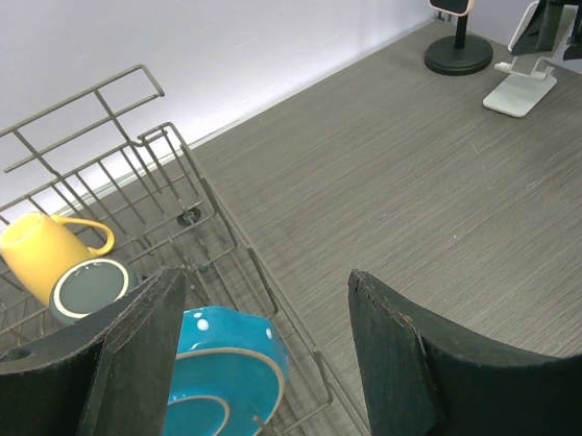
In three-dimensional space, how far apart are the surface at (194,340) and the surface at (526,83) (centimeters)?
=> 66.1 centimeters
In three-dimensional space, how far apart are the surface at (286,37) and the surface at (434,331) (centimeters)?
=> 74.0 centimeters
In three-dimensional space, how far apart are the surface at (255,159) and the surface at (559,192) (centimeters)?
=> 42.5 centimeters
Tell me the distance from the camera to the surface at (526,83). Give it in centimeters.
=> 66.0 centimeters
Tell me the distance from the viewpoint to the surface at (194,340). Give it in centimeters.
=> 24.5 centimeters
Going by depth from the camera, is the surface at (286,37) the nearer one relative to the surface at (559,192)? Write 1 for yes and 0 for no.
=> 0
